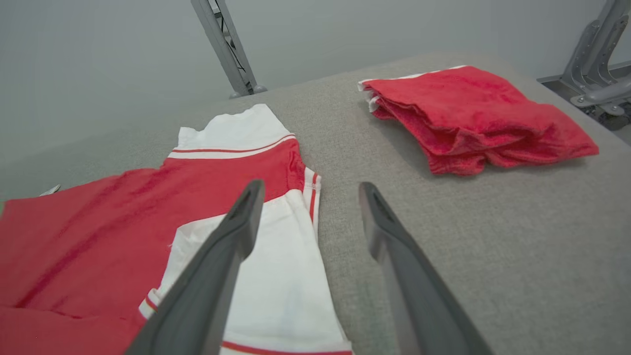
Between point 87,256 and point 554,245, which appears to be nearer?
point 554,245

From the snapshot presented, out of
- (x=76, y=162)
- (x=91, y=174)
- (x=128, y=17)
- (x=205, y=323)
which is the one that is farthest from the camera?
(x=128, y=17)

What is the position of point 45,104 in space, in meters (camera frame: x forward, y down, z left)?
(0.669, -0.202, 0.794)

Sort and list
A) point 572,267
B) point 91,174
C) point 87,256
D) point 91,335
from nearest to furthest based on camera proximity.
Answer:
point 572,267 < point 91,335 < point 87,256 < point 91,174

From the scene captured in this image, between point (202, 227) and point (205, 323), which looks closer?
point (205, 323)

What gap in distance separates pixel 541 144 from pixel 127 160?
48.3 cm

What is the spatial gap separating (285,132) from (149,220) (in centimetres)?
17.4

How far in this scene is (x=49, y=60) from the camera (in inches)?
23.21

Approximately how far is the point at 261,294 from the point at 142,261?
128 mm

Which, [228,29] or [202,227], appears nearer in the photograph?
[202,227]

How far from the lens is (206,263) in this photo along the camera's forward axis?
2.64 inches

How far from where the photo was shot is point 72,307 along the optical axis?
0.198 metres

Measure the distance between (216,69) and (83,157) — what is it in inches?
15.20

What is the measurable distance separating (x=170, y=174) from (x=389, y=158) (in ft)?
0.808

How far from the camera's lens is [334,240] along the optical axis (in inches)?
7.64

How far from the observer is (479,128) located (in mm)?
185

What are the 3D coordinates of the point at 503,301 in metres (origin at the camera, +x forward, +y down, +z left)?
(0.147, 0.081, -0.120)

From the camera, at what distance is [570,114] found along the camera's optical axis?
250 millimetres

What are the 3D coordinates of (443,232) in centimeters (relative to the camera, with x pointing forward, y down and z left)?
(18.2, 4.5, -9.8)

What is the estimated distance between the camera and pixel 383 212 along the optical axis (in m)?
0.087

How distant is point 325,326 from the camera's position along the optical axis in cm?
14.7

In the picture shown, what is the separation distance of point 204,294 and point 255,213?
1.30 inches

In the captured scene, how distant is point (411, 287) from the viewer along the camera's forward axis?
0.063 m
